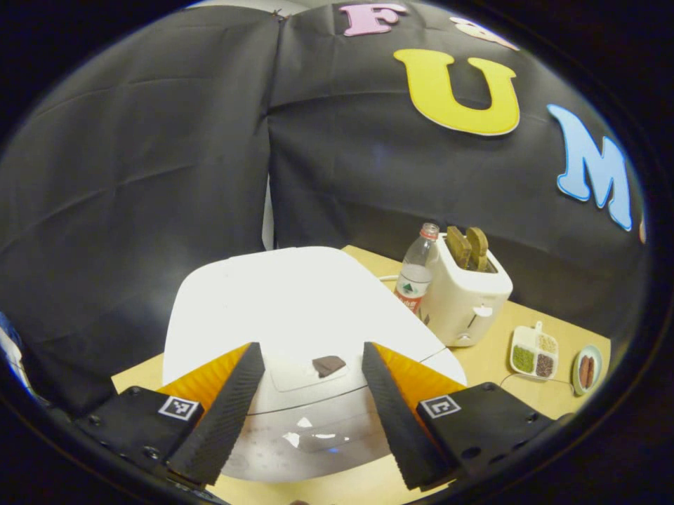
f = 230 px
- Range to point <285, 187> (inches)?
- 28.9 inches
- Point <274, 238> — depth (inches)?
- 33.0 inches
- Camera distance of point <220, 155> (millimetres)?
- 531 millimetres
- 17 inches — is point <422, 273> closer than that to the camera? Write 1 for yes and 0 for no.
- 1
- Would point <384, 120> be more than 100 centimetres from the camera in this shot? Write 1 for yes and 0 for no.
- 0
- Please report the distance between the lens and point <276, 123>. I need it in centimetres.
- 62.1 centimetres
